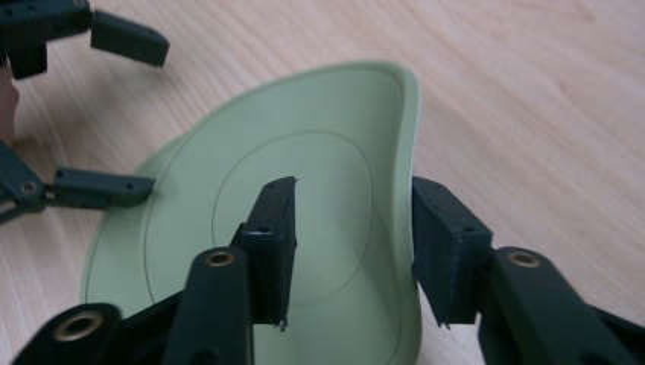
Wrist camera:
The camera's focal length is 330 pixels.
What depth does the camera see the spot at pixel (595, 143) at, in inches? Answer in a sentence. The camera sees the spot at pixel (595, 143) at a depth of 6.5 inches.
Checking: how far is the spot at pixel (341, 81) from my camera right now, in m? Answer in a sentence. The spot at pixel (341, 81) has a depth from the camera of 0.170 metres.
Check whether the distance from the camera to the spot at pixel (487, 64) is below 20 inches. yes
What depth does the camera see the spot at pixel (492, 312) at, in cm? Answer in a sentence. Relative to the camera, the spot at pixel (492, 312) sits at a depth of 6.5 centimetres.
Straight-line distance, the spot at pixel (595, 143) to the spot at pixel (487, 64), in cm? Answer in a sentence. A string stretched from the spot at pixel (595, 143) to the spot at pixel (487, 64) would measure 7.0 centimetres.
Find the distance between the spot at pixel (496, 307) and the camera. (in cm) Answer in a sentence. From where the picture was taken, the spot at pixel (496, 307) is about 6.4 centimetres away.
